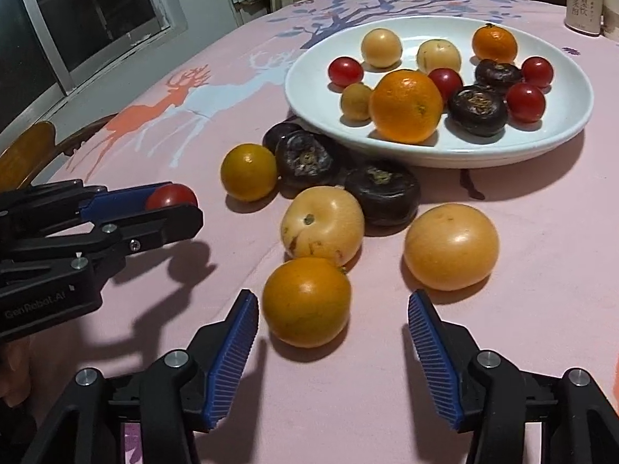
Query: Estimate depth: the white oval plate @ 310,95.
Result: 25.6 cm.
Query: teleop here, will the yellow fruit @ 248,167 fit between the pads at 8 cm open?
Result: yes
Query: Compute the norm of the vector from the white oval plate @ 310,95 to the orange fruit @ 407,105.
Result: My estimate is 10.5 cm.
